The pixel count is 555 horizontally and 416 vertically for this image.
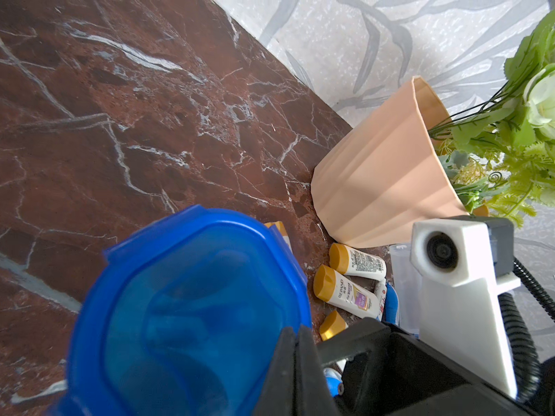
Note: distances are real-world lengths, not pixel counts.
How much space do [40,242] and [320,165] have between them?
1.040 ft

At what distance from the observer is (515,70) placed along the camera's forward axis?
0.235 meters

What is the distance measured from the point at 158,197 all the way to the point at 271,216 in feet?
0.433

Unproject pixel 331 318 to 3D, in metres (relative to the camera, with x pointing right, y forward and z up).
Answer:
(0.071, 0.298, -0.134)

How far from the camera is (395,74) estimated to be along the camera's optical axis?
18.55 inches

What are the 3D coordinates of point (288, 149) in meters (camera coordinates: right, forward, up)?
(0.019, 0.375, 0.088)

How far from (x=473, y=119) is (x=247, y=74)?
0.314 metres

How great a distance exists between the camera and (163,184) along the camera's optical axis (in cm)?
24.0

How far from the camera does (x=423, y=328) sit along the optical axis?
140 millimetres

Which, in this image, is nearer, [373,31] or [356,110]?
[373,31]

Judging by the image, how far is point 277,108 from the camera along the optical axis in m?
0.392

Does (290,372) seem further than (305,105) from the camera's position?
No

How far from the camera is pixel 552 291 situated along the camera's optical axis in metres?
0.564

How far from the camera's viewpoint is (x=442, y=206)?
0.733ft

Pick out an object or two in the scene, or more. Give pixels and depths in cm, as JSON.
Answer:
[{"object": "peach ribbed pot", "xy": [377, 180], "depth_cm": 26.0}]

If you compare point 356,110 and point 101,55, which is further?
point 356,110

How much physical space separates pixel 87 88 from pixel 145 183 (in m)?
0.095

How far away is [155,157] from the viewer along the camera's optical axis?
24.4 cm
